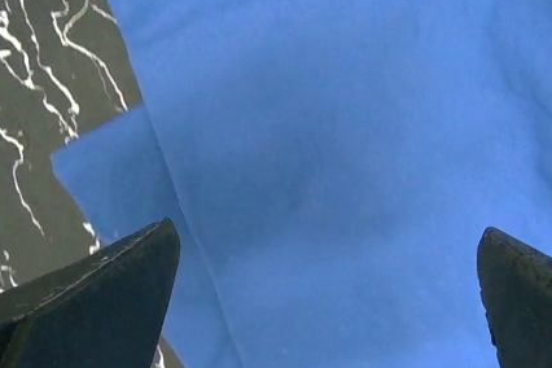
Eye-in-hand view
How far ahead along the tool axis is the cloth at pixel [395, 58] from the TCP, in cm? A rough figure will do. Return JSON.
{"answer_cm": 8}
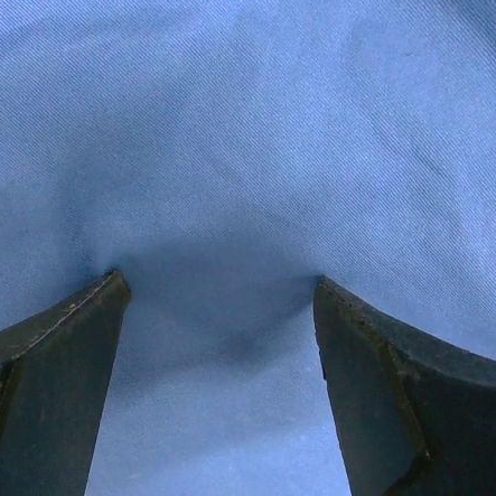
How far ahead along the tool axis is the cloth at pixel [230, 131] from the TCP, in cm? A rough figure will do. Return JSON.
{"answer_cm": 2}
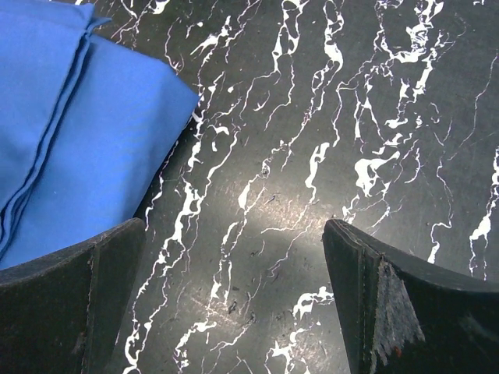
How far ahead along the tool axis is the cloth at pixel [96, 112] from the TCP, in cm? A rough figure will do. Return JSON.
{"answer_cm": 15}
